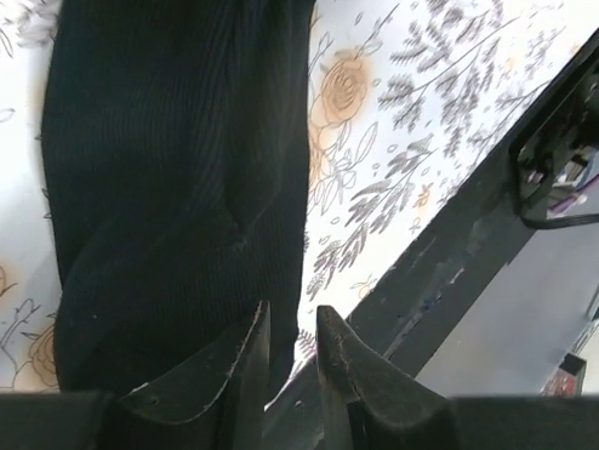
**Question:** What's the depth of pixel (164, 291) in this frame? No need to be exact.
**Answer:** I'd estimate 6 in.

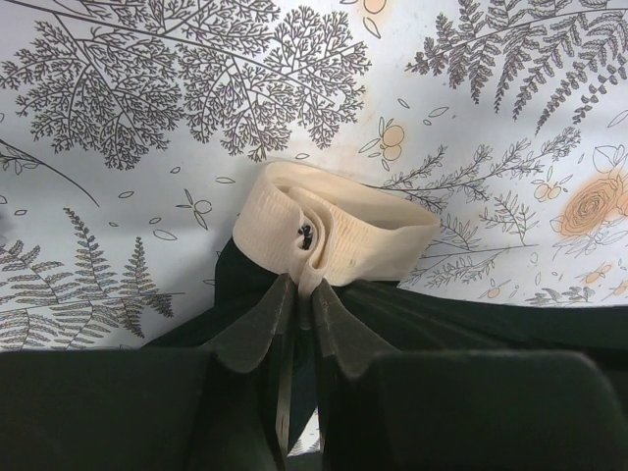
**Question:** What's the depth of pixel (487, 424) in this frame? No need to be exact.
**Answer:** I'd estimate 1 in.

